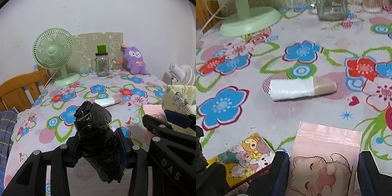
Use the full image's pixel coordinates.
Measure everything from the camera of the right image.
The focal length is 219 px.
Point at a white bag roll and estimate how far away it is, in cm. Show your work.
Pixel: (300, 87)
Opposite edges: (268, 91), (336, 85)
Apparent size = √((336 − 268)² + (91 − 85)²) = 68 px
True size ≈ 9.4 cm
Depth = focal length × true size ÷ apparent size = 219 × 9.4 ÷ 68 = 30.3 cm
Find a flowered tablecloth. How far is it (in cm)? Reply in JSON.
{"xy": [325, 59], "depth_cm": 37.6}
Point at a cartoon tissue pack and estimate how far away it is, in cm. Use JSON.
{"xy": [243, 154], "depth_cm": 20.9}
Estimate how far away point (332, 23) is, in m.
0.499
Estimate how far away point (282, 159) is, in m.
0.109
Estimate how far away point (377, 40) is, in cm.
42.0
